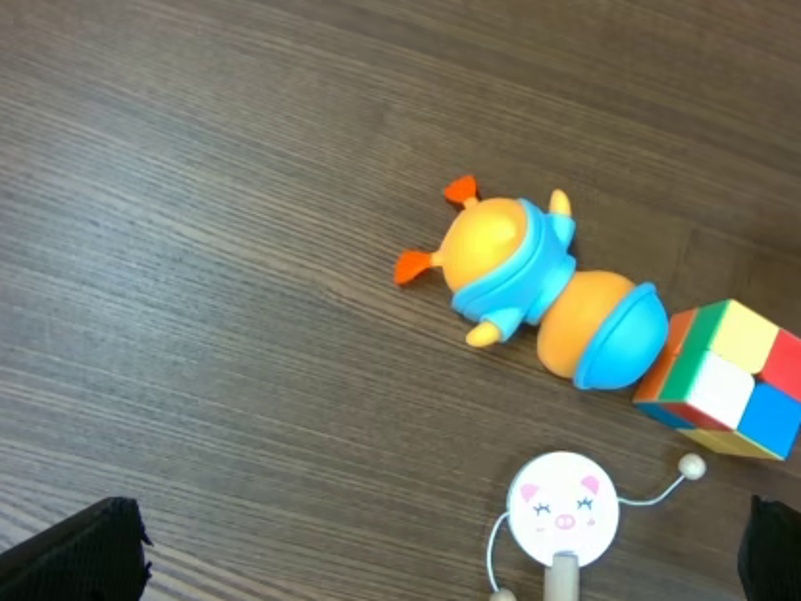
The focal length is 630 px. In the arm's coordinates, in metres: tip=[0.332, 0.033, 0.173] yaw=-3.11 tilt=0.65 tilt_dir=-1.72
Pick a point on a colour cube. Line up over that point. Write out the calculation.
Colour cube: at (724, 390)
Spot straight below the gripper: (387, 458)
Gap right in the image: about 0.134 m
Gap up in the image: about 0.030 m
Image right, in the arm's axes = (cos(yaw), sin(yaw)) = (cos(-3.11), sin(-3.11)) = (-1.000, -0.032)
Image up, in the arm's axes = (-sin(yaw), cos(yaw)) = (0.032, -1.000)
Move = gap right * image right + gap up * image up = 0.134 * (-1.000, -0.032) + 0.030 * (0.032, -1.000) = (-0.133, -0.034) m
Target = tip + move = (0.332, 0.033) + (-0.133, -0.034) = (0.199, -0.001) m
Distance to move = sqrt((-0.133)^2 + (-0.034)^2) = 0.137 m
Lined up to begin with (within 0.02 m)? 0.137 >= 0.02, so no
